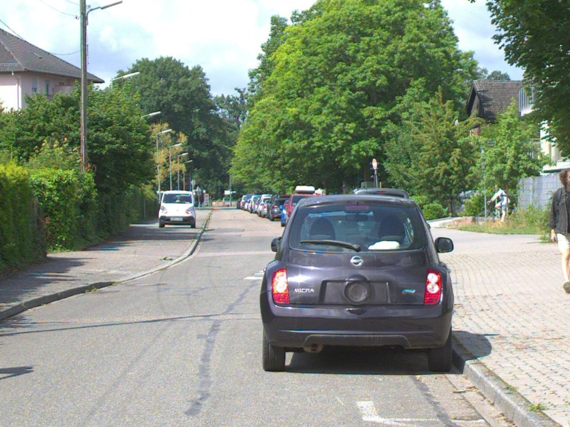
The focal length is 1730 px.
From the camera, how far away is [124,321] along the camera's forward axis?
2168cm

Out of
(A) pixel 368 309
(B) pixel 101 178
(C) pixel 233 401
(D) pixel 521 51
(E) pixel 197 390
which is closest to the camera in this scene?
(C) pixel 233 401

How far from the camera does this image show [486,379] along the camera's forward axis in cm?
1401

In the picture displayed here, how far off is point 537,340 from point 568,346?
758 millimetres

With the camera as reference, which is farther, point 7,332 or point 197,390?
point 7,332

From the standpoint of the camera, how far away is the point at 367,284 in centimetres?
1437

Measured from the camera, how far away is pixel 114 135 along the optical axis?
191 ft

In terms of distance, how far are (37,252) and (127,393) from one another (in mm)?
24866

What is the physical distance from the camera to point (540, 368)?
13798mm

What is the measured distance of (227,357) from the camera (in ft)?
53.5

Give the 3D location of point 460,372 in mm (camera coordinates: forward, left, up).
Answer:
(14685, -1496, -1349)

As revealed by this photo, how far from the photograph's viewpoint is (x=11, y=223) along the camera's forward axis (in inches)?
1353

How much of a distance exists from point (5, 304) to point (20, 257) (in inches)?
443

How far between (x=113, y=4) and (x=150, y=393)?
4245 centimetres

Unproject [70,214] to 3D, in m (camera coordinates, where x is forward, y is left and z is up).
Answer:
(47.85, 5.93, -0.03)

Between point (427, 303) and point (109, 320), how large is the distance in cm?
827

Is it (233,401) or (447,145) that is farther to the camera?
(447,145)

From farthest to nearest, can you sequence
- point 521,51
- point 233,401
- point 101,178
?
point 101,178, point 521,51, point 233,401

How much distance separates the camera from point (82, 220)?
48109 millimetres

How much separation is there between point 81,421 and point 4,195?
74.5 ft

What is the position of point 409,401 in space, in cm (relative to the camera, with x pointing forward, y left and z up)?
(1253, -90, -135)

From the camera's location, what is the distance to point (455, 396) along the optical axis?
42.4 ft

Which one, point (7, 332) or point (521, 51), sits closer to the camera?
point (7, 332)
